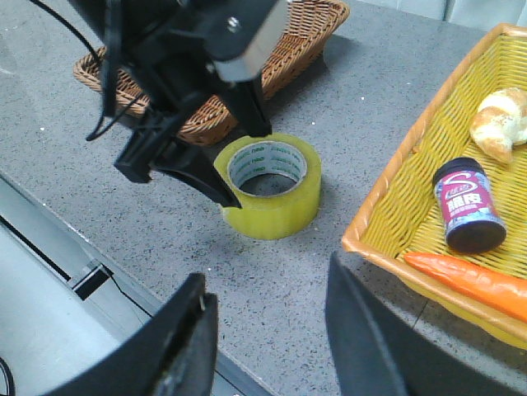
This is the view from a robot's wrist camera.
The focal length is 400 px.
<question>To put the dark jar at the image centre by sliding the object itself, should it move right or left?</question>
<answer>left</answer>
<question>If you stood where the camera is, facing the same way, which way, right or left, would you turn your head to look straight at the dark jar?</question>
<answer>right</answer>
<question>Which side edge, right or left, would the croissant leave the frame through if it took the shortest horizontal path out?</question>
<answer>right</answer>
